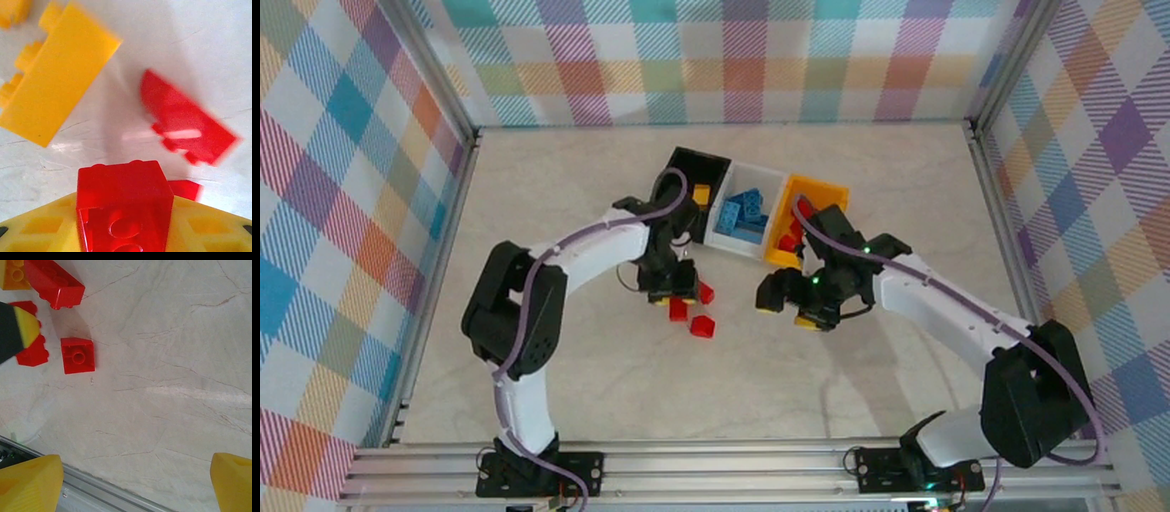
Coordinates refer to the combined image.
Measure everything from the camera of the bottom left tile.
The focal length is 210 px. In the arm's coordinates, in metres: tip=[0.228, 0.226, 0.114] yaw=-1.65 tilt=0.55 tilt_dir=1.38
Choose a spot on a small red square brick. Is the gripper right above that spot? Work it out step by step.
Small red square brick: at (78, 356)
Spot straight below the gripper: (198, 386)
Gap right in the image ≈ -0.123 m
Gap up in the image ≈ 0.014 m
Image right, in the arm's axes = (cos(yaw), sin(yaw)) = (cos(-1.65), sin(-1.65)) = (-0.079, -0.997)
Image up, in the arm's axes = (-sin(yaw), cos(yaw)) = (0.997, -0.079)
Move = gap right · image right + gap up · image up = -0.123 · (-0.079, -0.997) + 0.014 · (0.997, -0.079) = (0.024, 0.122) m
Goal = tip + move = (0.228, 0.226) + (0.024, 0.122) = (0.252, 0.348) m
Distance to move = √(0.024² + 0.122²) = 0.124 m
Lined up (within 0.02 m)? 0.124 ≥ 0.02, so no
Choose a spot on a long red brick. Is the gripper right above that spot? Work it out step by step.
Long red brick: at (54, 282)
Spot straight below the gripper: (198, 386)
Gap right in the image ≈ -0.124 m
Gap up in the image ≈ 0.083 m
Image right, in the arm's axes = (cos(yaw), sin(yaw)) = (cos(-1.65), sin(-1.65)) = (-0.079, -0.997)
Image up, in the arm's axes = (-sin(yaw), cos(yaw)) = (0.997, -0.079)
Move = gap right · image right + gap up · image up = -0.124 · (-0.079, -0.997) + 0.083 · (0.997, -0.079) = (0.093, 0.117) m
Goal = tip + move = (0.228, 0.226) + (0.093, 0.117) = (0.321, 0.343) m
Distance to move = √(0.093² + 0.117²) = 0.149 m
Lined up (within 0.02 m)? 0.149 ≥ 0.02, so no
